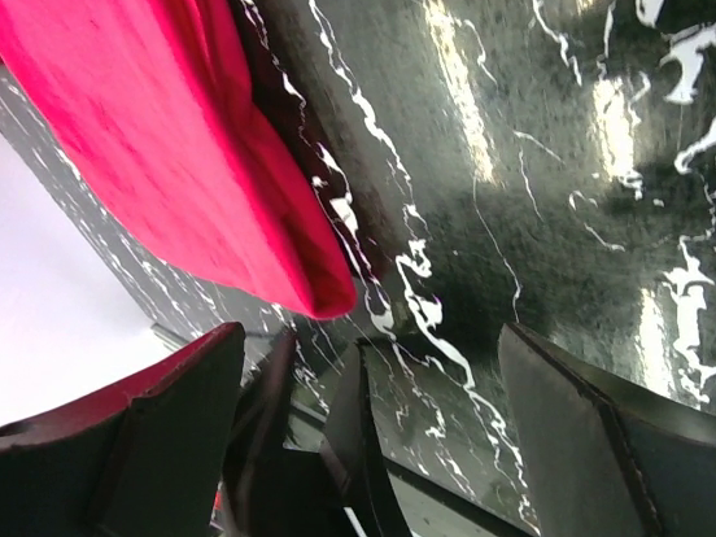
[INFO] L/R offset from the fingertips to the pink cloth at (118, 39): left by 11 cm
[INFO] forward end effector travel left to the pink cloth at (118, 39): 14 cm
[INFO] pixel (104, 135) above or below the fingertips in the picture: above
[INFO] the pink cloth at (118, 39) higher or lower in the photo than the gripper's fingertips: higher
